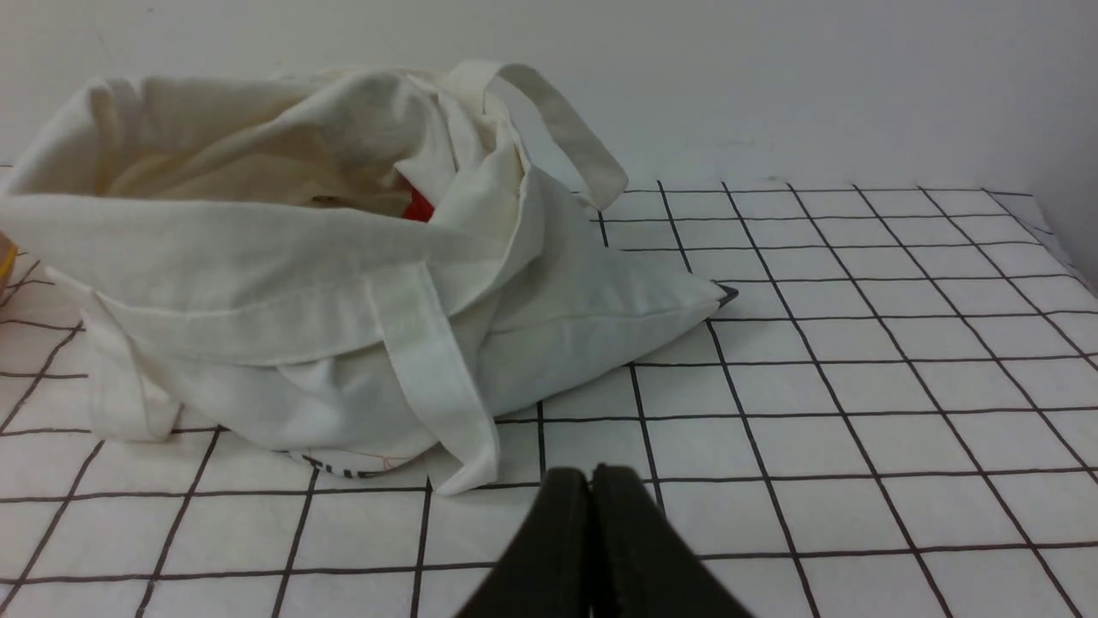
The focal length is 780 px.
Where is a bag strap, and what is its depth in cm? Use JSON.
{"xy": [437, 378], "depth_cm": 29.1}
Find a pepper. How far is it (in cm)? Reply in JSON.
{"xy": [418, 207], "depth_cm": 38.6}
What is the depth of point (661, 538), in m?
0.09
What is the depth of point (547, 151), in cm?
41.8
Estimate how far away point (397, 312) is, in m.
0.29
